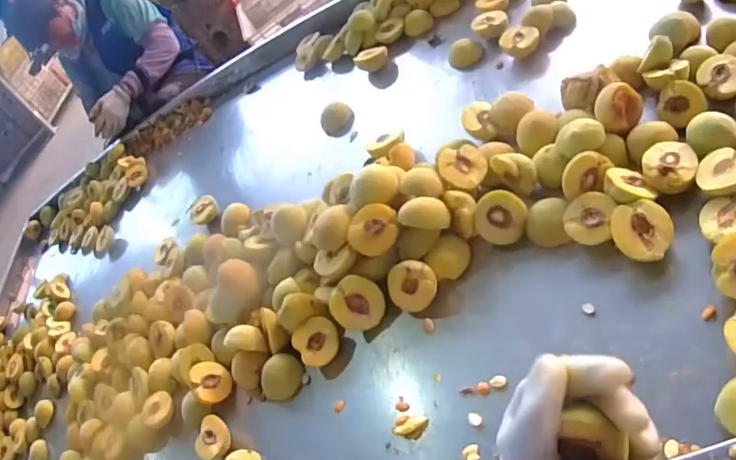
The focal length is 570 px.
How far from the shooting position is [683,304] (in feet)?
1.531

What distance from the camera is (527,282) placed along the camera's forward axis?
22.65 inches

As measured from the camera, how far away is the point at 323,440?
60.7 centimetres

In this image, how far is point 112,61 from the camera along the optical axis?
4.833ft

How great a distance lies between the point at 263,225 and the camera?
2.613 feet

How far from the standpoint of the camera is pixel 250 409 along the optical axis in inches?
27.51

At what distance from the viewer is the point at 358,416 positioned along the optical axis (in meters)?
0.601

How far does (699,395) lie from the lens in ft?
1.333
